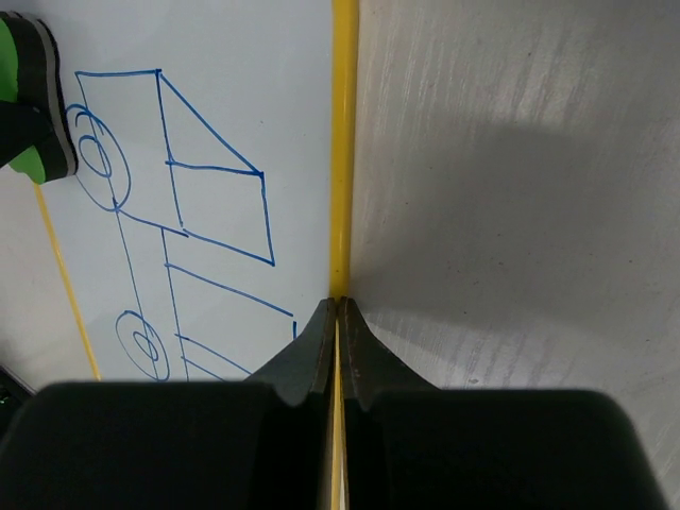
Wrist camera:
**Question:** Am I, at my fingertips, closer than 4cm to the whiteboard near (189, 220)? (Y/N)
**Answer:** N.

